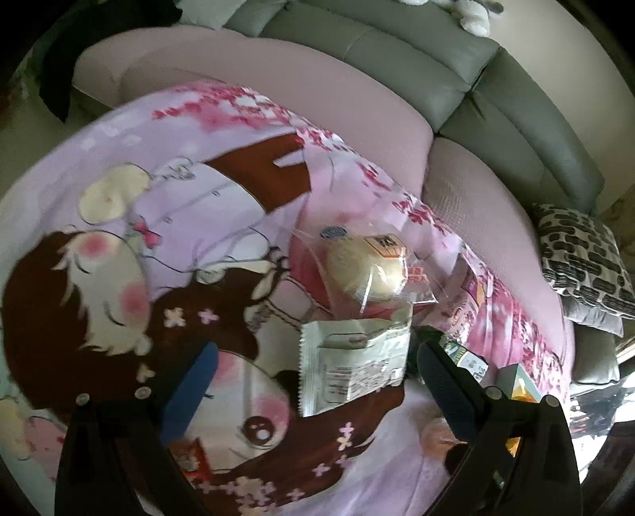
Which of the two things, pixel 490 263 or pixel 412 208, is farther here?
pixel 490 263

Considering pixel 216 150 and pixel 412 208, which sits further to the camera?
pixel 412 208

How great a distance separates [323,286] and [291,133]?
18.4 cm

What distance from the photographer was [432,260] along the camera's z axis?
23.8 centimetres

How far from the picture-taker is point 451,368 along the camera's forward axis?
8.2 centimetres

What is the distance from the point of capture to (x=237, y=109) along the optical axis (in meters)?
0.23

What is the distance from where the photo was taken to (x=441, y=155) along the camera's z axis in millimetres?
531

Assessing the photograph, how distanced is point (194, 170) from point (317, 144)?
0.15m

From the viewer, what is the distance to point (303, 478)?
0.11 metres

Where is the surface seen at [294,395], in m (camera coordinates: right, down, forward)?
(-0.014, 0.076, 0.139)

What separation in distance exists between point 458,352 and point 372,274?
0.09m

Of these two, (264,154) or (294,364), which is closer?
(294,364)

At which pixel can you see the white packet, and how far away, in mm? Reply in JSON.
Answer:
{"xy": [353, 366], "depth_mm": 125}

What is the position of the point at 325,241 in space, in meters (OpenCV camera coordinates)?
(0.006, -0.021, 0.162)

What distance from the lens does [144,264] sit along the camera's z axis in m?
0.13

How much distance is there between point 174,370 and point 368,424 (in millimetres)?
132

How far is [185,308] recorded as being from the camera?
0.437 feet

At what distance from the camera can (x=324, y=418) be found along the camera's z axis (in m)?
0.14
